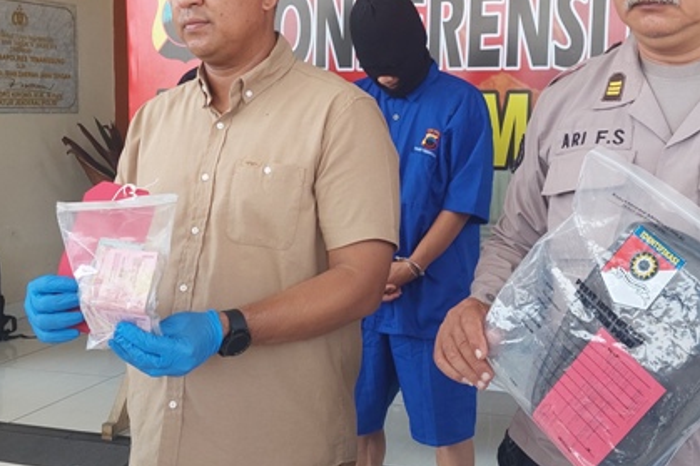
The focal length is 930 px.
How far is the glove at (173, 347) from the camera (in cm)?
123.0
